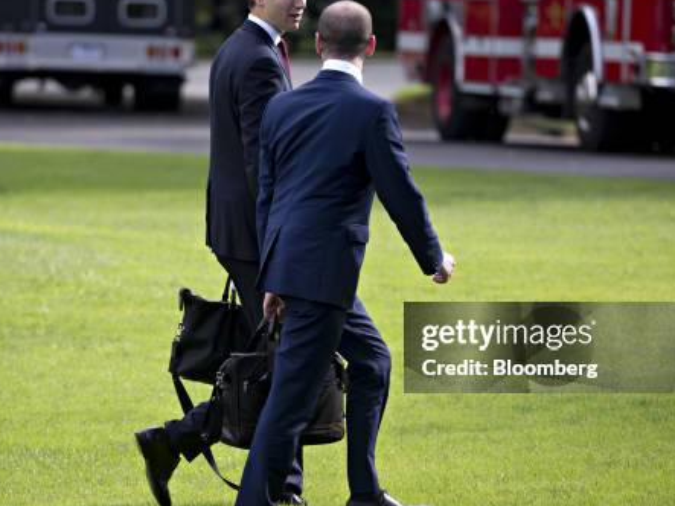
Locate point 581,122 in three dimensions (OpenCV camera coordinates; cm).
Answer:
(255, -136, 4838)

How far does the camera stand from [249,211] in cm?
1485

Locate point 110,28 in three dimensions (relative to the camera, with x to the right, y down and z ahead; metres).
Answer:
(-3.03, -3.00, 61.67)

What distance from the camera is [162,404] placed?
19374 millimetres

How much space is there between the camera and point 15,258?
92.7 feet

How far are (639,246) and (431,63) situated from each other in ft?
79.5

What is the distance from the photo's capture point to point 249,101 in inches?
577

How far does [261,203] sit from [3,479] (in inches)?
90.7

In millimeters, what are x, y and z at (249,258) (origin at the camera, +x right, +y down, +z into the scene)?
(-284, 17, 14819)

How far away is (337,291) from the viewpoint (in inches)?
535

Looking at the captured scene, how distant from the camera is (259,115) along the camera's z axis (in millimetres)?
14631

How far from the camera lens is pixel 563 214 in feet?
113

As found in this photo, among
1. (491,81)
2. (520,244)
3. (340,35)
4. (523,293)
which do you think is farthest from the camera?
(491,81)

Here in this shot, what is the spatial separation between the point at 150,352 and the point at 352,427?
25.7 feet

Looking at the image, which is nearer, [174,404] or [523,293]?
[174,404]

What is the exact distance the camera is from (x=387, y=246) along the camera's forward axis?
30689 millimetres

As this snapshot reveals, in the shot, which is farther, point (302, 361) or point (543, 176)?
point (543, 176)

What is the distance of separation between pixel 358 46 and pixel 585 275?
13467 millimetres

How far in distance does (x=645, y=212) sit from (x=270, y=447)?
20724 mm

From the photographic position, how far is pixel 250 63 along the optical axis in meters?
14.7

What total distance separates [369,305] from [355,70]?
11.2m

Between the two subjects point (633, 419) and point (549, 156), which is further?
point (549, 156)

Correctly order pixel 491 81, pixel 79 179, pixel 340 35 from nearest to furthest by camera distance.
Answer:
pixel 340 35 < pixel 79 179 < pixel 491 81
